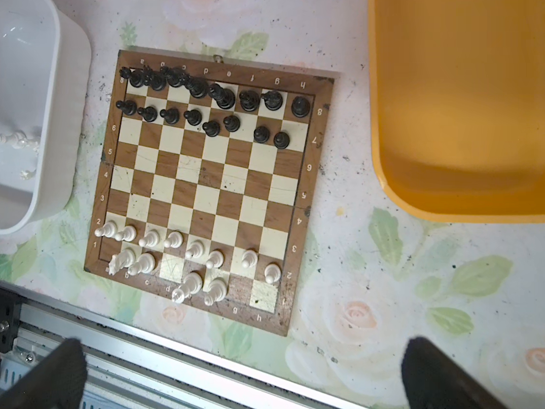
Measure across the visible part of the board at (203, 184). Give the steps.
Actual span ≈ 23.8 cm
Endpoints: (100, 165), (311, 205)
Span in the image = √((311 − 100)² + (205 − 165)²) = 215 px
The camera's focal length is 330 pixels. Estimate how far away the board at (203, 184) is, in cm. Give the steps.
Distance from the camera = focal length × actual span / span in the image = 330 × 23.8 / 215 = 36.5 cm
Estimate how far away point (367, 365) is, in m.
0.32
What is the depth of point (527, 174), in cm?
28.3
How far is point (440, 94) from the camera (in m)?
0.30
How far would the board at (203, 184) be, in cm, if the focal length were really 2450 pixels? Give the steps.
Distance from the camera = focal length × actual span / span in the image = 2450 × 23.8 / 215 = 271.2 cm
